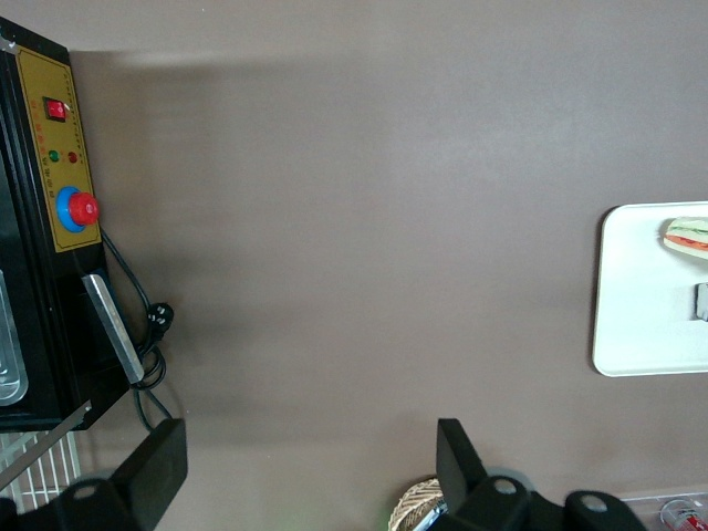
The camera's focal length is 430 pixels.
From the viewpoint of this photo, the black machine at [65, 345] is 47.3 cm away.
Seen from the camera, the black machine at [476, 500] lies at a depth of 8.9 cm.
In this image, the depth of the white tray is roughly 62.1 cm.
